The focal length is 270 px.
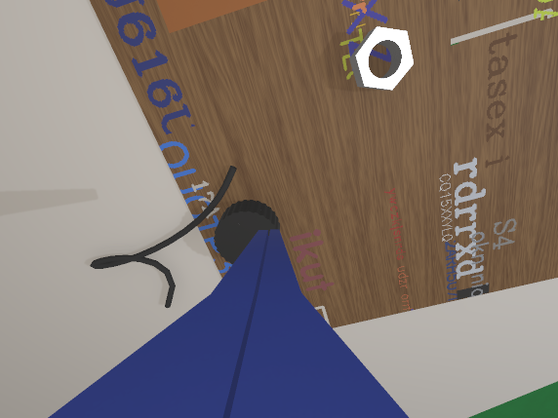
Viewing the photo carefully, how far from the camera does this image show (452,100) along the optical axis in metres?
0.19

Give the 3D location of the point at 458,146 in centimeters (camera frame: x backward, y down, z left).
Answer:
(-20.0, -4.8, -13.8)

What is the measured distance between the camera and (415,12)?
16.7 cm

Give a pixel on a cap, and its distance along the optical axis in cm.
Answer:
[242,227], 20.3 cm

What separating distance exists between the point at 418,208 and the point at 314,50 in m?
0.15

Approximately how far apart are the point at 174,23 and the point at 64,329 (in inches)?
11.93

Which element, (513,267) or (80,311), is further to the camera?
(80,311)

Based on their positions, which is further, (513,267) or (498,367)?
(498,367)

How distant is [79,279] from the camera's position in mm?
255

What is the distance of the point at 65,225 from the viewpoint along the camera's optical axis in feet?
0.76

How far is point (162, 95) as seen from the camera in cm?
18.9

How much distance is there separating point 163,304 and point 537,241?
354 mm

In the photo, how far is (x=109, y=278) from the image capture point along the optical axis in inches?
10.00

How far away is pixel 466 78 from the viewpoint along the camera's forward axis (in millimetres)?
181

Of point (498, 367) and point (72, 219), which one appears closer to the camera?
point (72, 219)

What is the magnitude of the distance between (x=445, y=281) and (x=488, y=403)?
226 mm

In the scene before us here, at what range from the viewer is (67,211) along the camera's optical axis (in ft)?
0.75

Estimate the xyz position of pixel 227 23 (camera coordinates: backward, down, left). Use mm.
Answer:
(-172, -117, 32)

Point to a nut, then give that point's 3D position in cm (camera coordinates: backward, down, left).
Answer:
(397, 54), at (-16.7, -9.8, -7.5)
